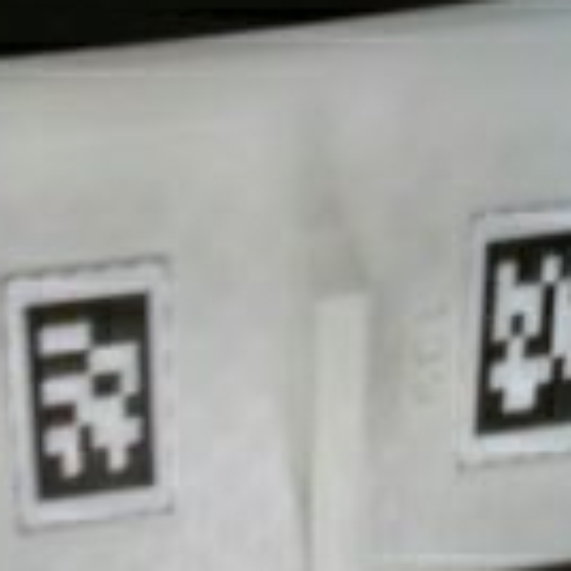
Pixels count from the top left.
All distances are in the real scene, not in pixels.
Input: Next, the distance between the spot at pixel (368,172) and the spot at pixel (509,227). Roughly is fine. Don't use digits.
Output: Twenty-four millimetres
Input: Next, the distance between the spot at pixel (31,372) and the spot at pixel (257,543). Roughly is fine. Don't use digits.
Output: Forty-two millimetres
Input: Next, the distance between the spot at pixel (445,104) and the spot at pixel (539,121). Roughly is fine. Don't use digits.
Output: Fifteen millimetres
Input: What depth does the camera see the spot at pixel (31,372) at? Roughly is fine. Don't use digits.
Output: One hundred six millimetres
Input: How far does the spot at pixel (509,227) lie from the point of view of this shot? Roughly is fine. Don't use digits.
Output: One hundred fourteen millimetres
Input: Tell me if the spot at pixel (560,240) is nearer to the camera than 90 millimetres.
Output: No
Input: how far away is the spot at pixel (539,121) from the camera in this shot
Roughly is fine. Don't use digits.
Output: One hundred twelve millimetres
